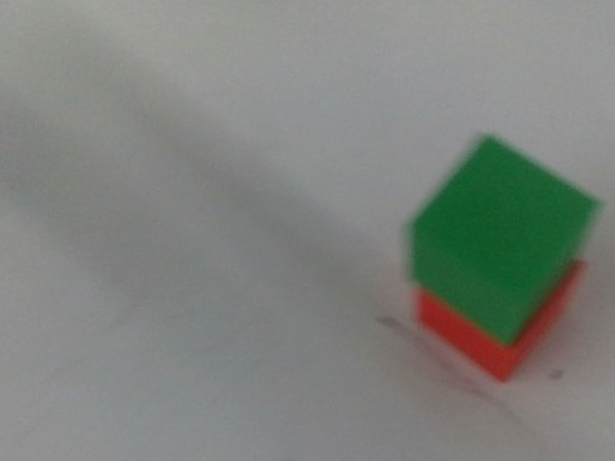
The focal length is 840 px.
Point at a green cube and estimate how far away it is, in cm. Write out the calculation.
Position in the image: (501, 228)
Endpoints: (448, 303), (545, 169)
Span in pixels = √((545 - 448)² + (303 - 169)²) = 165 px
Real span ≈ 6.7 cm
Distance from the camera = focal length · real span / span in pixels = 840 · 6.7 / 165 = 34.1 cm
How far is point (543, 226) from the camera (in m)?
0.317
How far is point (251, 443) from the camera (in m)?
0.410
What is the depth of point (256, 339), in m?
0.430
